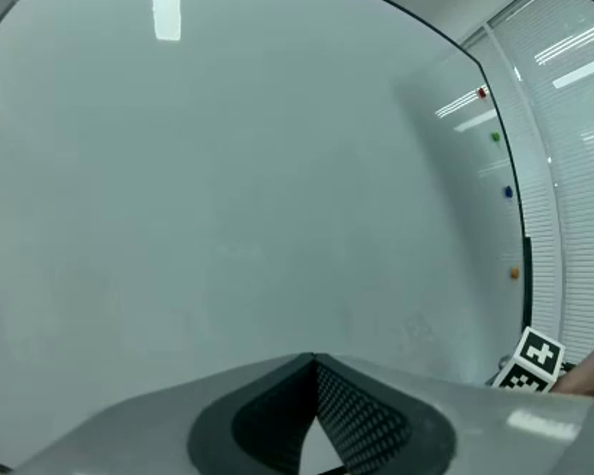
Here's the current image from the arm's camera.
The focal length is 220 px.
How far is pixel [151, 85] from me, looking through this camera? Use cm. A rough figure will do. ~17 cm
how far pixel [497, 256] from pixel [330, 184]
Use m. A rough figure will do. ~0.38 m
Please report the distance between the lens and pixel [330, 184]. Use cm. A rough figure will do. ~22 cm
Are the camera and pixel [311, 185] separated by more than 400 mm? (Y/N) N
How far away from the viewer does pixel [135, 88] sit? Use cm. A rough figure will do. ~17 cm
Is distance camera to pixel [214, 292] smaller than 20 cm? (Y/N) Y
